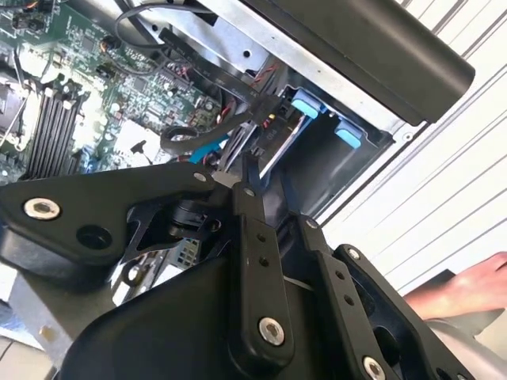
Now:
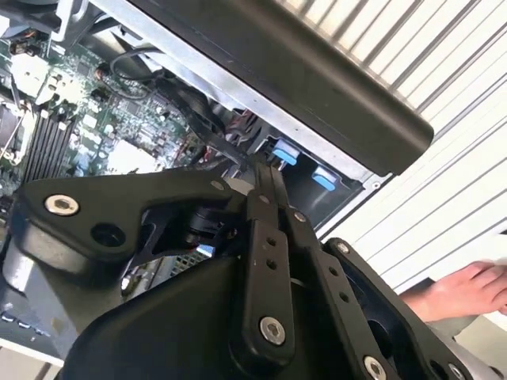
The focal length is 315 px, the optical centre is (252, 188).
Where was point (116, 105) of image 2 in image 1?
[122, 82]
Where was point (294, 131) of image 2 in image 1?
[316, 72]
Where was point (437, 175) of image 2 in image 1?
[462, 150]
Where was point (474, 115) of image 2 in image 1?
[503, 81]
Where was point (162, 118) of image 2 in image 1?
[169, 94]
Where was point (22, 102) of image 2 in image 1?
[26, 82]
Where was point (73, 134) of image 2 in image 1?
[78, 115]
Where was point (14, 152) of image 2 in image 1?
[19, 136]
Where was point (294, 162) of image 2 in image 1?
[315, 115]
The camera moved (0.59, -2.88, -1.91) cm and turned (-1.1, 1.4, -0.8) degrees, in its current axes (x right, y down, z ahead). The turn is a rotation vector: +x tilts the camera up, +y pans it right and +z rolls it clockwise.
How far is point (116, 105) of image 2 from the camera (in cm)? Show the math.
Same point in image 1: (122, 82)
Lens distortion: small
With the camera's turn undone = (122, 82) rotated by (1.1, -1.4, 0.8) degrees = (114, 72)
Parallax in y = 72 - 105 = -33 px
Pixels from centre = 72 - 188 = -116 px
Depth = (focal length * move down - pixels from centre * move ahead) / parallax = (315 * (-2.88) - (-116) * (-1.91)) / (-33) = (-907.2 - 221.56) / (-33) = -1128.76 / (-33) = 34.2 cm
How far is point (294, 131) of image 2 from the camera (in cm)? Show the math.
Same point in image 1: (316, 72)
Lens distortion: small
With the camera's turn undone = (316, 72) rotated by (1.1, -1.4, 0.8) degrees = (310, 67)
Parallax in y = 67 - 131 = -64 px
Pixels from centre = 67 - 188 = -121 px
Depth = (focal length * move down - pixels from centre * move ahead) / parallax = (315 * (-2.88) - (-121) * (-1.91)) / (-64) = (-907.2 - 231.11) / (-64) = -1138.31 / (-64) = 17.8 cm
